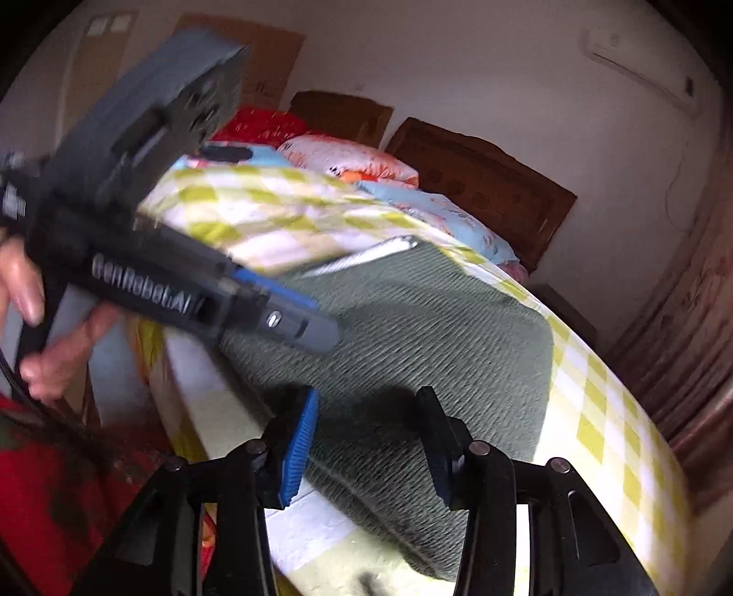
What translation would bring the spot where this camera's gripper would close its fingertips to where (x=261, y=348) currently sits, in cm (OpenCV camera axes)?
(-5.3, -2.2, 1.0)

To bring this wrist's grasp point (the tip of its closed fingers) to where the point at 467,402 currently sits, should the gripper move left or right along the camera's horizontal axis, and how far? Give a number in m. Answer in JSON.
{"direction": "right", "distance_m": 0.051}

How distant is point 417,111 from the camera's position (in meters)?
1.804

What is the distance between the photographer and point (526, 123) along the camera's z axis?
129.2cm

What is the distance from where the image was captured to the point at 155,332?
7.17 inches

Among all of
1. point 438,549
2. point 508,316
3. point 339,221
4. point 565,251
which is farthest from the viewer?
point 565,251

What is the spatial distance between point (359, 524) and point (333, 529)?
0.015 metres

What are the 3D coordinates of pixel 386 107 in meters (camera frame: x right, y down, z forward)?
(0.212, -1.853, 1.946)

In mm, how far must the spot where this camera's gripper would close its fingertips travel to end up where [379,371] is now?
15

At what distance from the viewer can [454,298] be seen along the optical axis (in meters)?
0.204

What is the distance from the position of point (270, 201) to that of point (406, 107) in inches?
87.69

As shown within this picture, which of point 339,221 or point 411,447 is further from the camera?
point 339,221

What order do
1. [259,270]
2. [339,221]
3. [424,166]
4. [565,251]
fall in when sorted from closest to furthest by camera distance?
[259,270]
[339,221]
[565,251]
[424,166]

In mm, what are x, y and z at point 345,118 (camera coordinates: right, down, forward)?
(-166, -1923, 2193)

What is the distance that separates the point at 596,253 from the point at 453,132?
128.9 cm

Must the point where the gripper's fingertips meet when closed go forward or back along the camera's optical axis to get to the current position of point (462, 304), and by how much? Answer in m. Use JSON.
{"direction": "forward", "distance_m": 0.066}

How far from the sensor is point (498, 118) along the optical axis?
1.416 m

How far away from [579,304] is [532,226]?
22.31 inches

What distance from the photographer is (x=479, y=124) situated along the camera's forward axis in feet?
4.999

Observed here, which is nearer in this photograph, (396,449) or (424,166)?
(396,449)

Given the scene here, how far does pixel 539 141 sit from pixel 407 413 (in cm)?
200.2

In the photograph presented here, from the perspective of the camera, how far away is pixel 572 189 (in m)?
1.229

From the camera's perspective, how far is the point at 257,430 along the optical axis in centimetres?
14.7

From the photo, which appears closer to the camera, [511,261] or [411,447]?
[411,447]

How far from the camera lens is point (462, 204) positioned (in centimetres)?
168.6

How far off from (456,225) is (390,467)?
1050mm

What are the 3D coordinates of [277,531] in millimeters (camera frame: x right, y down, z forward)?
(-42, 105, 107)
